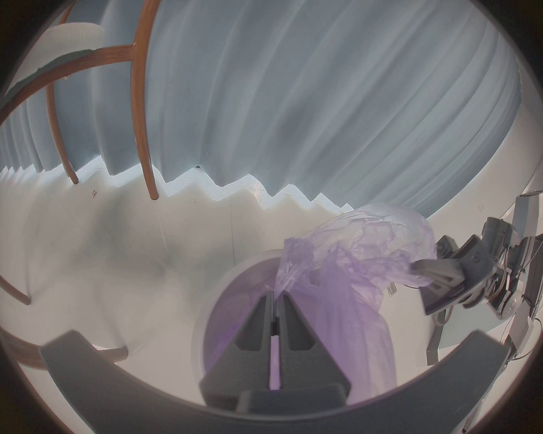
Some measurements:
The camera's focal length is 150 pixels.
The distance from the camera to the spot at (218,168) minus the distance to the spot at (213,93) comes out to 13.2 centimetres.
A string stretched from the spot at (266,232) to the spot at (231,263) would measure 17.1 centimetres.
Measured from the camera, the closer of the spot at (266,232) and the spot at (211,129) is the spot at (211,129).
Between the spot at (231,263) and the spot at (361,161), the one lying at greater depth is the spot at (361,161).
The Euclidean distance from the spot at (160,154) to the spot at (211,129) measures 17.6 centimetres.
The spot at (160,154) lies at roughly 36.1 centimetres from the camera.
